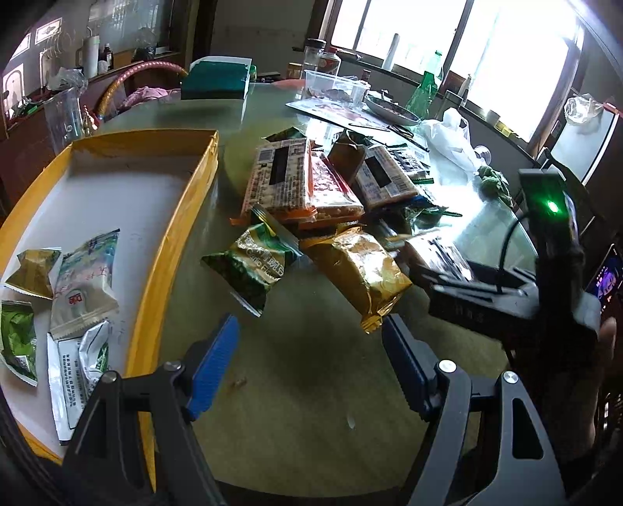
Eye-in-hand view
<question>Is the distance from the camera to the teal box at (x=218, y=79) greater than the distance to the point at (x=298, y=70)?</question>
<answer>nope</answer>
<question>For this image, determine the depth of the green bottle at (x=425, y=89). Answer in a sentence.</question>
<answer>In camera coordinates, the green bottle at (x=425, y=89) has a depth of 24.1 inches.</answer>
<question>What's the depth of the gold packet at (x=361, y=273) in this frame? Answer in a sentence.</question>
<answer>Measured from the camera, the gold packet at (x=361, y=273) is 6.3 inches away.</answer>
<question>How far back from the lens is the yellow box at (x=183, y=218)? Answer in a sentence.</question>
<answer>Measured from the camera, the yellow box at (x=183, y=218) is 6.0 inches away.</answer>
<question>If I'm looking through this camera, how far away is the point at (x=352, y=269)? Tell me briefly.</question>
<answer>The point at (x=352, y=269) sits 6.3 inches from the camera.</answer>
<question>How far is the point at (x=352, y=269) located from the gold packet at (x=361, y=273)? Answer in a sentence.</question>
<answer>The straight-line distance between the point at (x=352, y=269) and the gold packet at (x=361, y=273) is 0.3 inches.</answer>
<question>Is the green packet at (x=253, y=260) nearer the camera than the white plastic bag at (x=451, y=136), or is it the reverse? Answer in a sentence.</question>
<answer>When the green packet at (x=253, y=260) and the white plastic bag at (x=451, y=136) are compared by distance to the camera, the closer is the green packet.</answer>
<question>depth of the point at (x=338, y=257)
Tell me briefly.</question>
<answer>The camera depth at the point at (x=338, y=257) is 6.5 inches.</answer>
